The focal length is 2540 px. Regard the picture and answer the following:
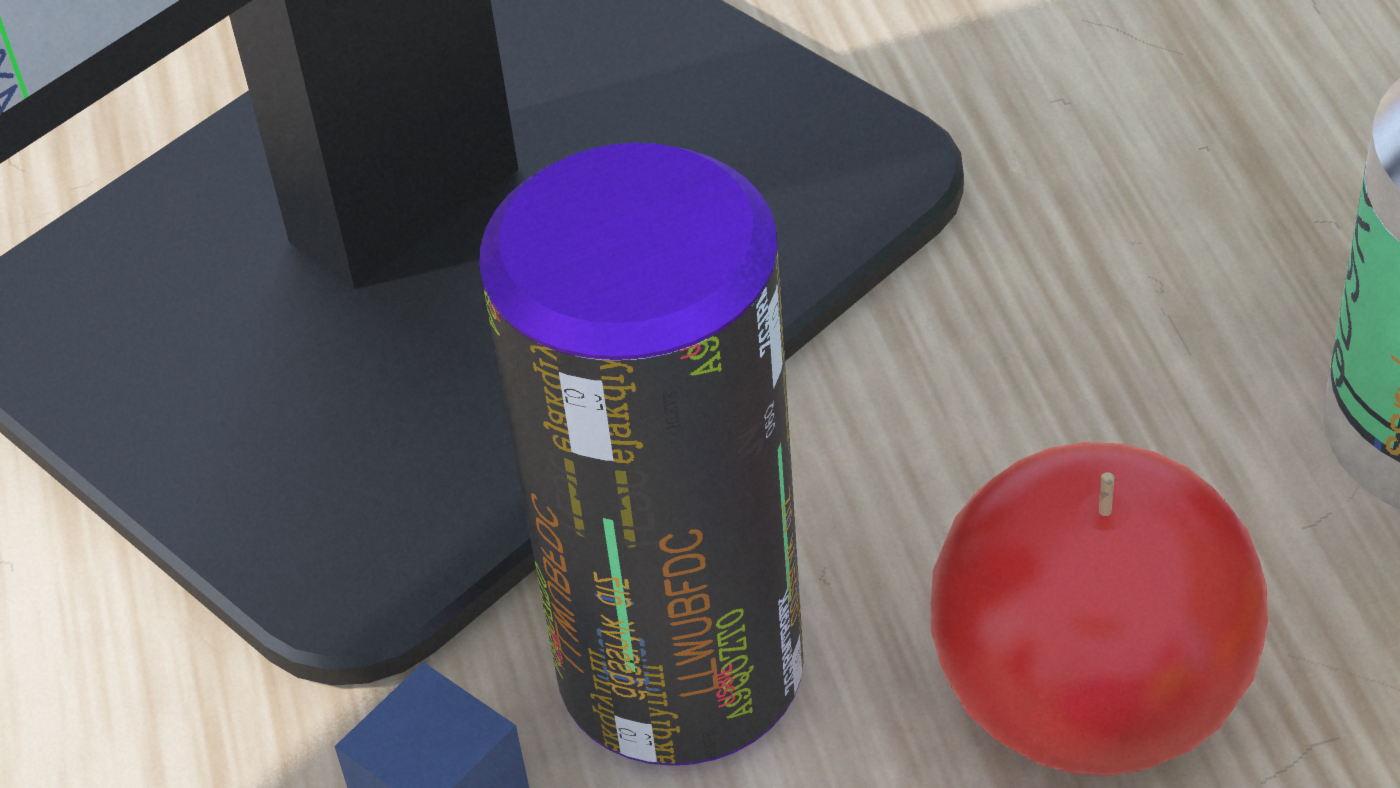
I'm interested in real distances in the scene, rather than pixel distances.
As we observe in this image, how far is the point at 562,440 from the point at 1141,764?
13.6cm

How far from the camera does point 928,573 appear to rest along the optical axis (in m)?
0.56

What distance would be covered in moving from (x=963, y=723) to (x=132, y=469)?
0.653ft

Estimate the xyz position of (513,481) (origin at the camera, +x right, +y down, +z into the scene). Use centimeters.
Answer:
(-4.2, 2.0, 57.4)

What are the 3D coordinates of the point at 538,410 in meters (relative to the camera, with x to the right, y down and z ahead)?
(-0.029, 0.003, 0.454)

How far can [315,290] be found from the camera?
0.62m

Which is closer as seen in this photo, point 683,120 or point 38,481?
point 38,481

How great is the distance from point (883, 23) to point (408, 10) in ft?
0.51

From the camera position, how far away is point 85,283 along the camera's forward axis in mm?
625

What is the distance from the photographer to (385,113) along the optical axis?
1.947 feet

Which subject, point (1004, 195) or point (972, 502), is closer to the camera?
point (972, 502)

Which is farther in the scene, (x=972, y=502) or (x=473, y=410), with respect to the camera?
(x=473, y=410)

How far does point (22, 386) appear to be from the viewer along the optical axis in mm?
604

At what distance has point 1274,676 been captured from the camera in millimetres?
537

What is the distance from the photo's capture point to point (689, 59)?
0.67m

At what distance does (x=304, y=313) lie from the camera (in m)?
0.61

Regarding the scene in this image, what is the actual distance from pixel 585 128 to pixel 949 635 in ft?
0.67
